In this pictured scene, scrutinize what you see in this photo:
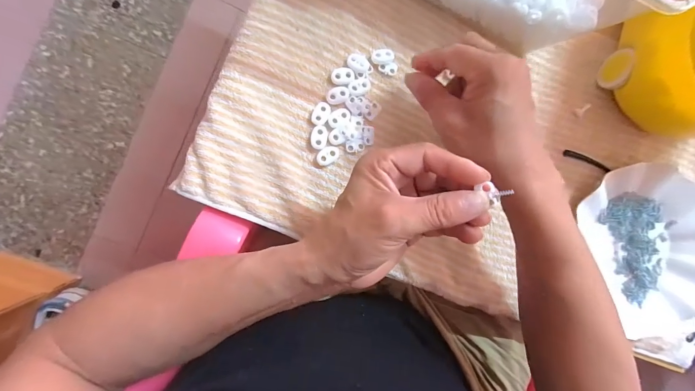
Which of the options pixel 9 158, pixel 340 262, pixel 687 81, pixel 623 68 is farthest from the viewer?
pixel 9 158

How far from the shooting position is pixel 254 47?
0.32 meters

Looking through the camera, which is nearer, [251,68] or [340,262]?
[340,262]

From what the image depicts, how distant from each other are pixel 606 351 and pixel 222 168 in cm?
35.8

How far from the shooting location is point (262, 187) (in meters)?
0.32

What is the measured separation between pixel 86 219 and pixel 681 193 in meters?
1.01

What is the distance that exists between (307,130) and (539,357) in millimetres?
298

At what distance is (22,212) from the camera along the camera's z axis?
0.73 metres

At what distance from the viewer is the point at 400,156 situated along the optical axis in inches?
9.21

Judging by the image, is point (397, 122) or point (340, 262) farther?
point (397, 122)

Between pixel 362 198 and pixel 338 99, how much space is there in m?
0.14

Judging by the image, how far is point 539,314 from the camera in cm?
30.3

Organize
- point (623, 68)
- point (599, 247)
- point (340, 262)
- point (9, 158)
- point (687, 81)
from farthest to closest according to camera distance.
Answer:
point (9, 158) > point (599, 247) > point (623, 68) > point (687, 81) > point (340, 262)

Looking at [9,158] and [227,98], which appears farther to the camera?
[9,158]

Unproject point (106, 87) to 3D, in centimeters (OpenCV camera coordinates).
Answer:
(-53.5, -23.8, 75.8)

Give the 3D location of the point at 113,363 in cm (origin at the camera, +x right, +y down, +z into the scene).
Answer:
(-17.1, 12.3, 25.0)

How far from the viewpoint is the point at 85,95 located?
749 millimetres

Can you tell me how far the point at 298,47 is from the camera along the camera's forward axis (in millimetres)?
327

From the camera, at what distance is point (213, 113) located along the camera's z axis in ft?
1.03

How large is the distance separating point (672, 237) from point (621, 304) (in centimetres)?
9.7

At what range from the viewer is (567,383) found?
28.9 centimetres

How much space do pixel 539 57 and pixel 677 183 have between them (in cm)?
20.4

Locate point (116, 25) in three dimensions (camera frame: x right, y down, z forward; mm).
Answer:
(-520, -383, 771)
